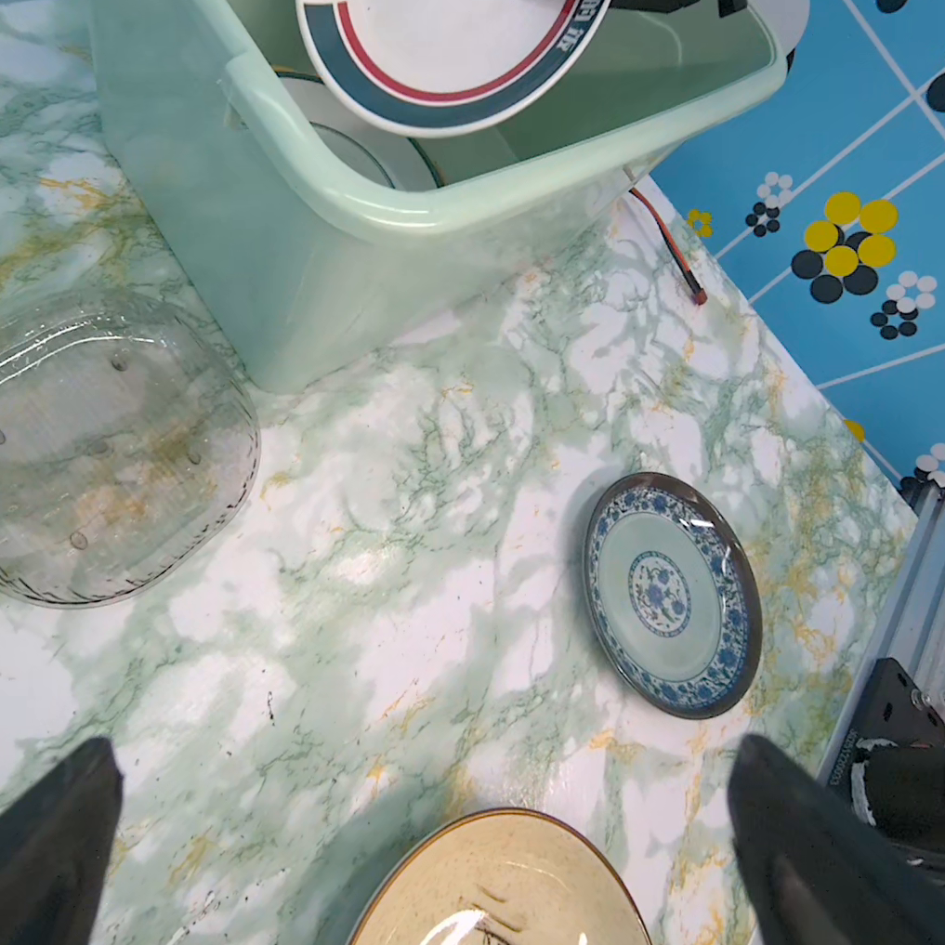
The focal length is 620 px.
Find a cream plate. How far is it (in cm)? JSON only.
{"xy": [504, 917], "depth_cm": 31.5}
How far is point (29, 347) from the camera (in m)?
0.32
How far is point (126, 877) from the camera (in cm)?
26.5
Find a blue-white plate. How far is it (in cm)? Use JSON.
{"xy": [664, 564], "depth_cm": 45.0}
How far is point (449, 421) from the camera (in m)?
0.42
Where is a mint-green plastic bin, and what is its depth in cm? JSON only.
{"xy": [323, 258], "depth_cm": 24.4}
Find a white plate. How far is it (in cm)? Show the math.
Position in the image: (435, 49)
Opposite edges: (297, 14), (604, 14)
Span in the image = 604 - 297 = 307 px
Real span ~ 15.7 cm
Distance from the camera = focal length * real span / span in the image = 620 * 15.7 / 307 = 31.7 cm
